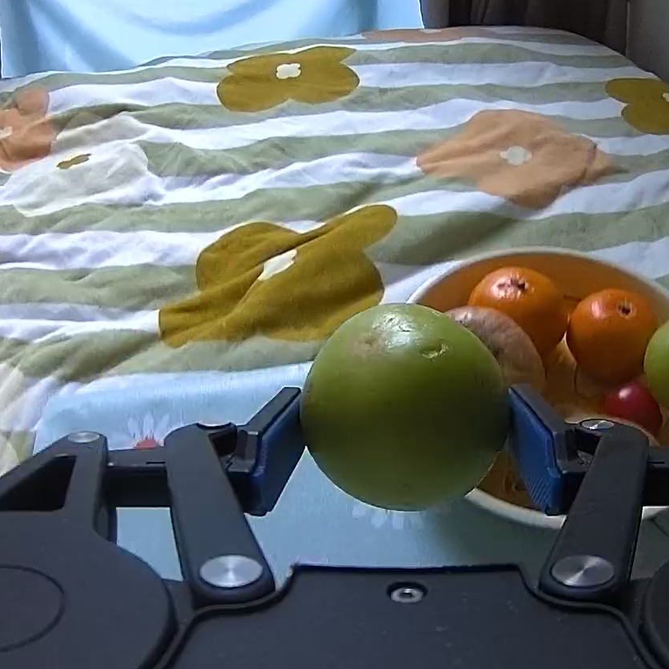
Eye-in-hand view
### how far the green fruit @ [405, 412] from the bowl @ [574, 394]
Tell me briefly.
I get 241mm.

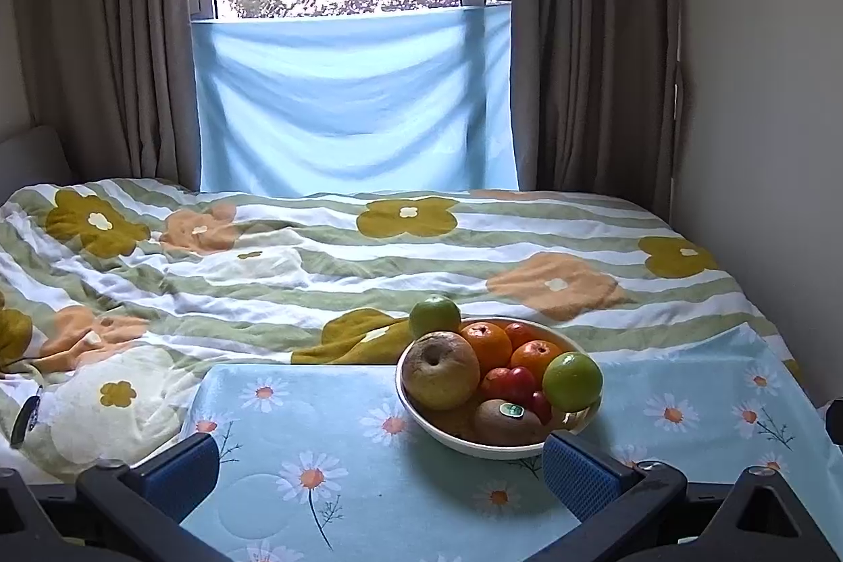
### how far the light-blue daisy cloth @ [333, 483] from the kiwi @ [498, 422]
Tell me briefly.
I get 151mm.

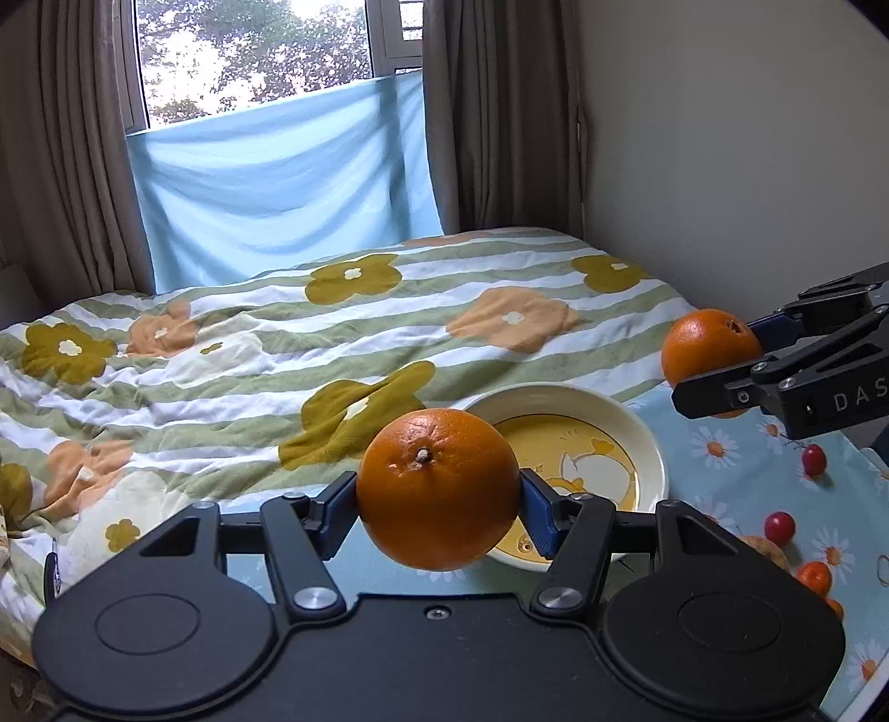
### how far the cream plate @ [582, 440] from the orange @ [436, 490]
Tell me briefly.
I get 290mm.

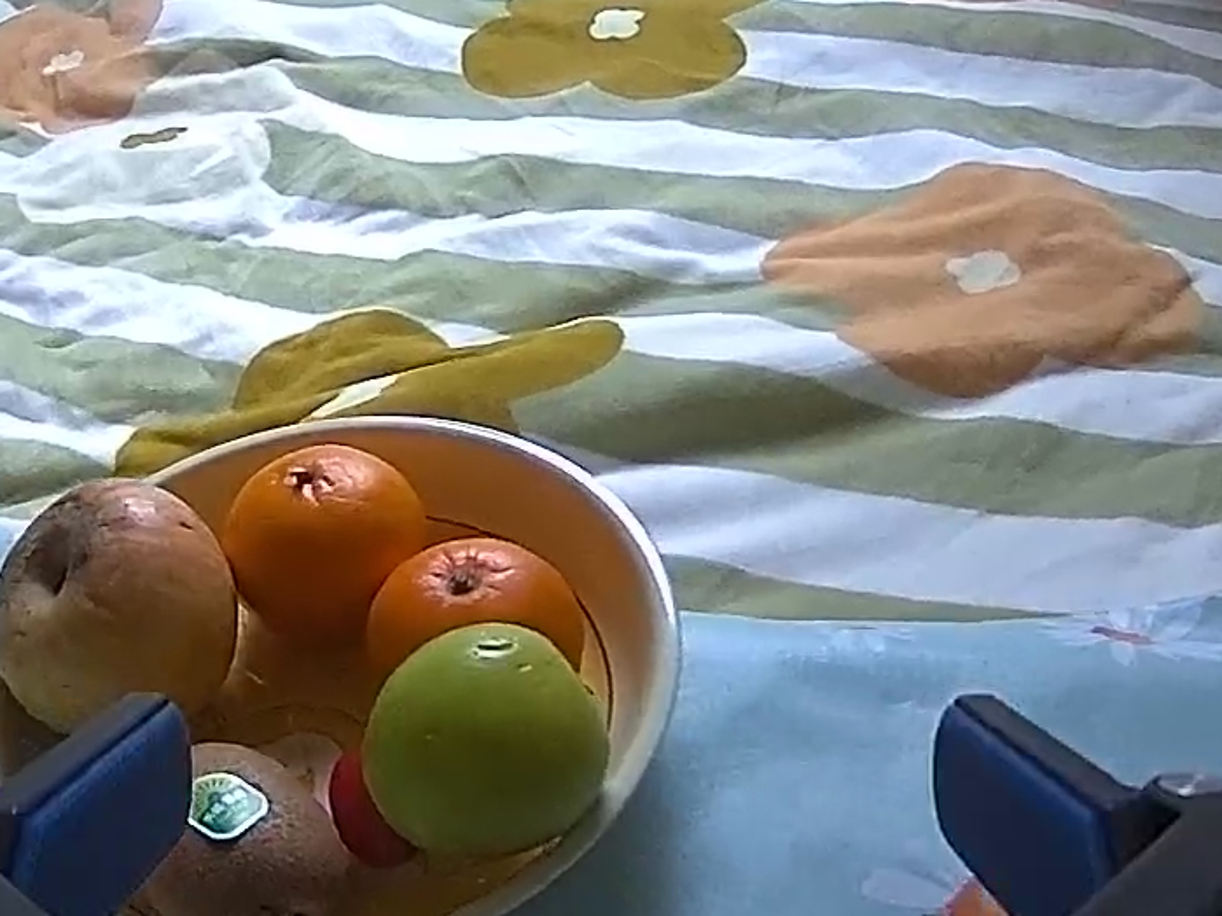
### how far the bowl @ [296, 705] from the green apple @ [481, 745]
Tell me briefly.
I get 104mm.

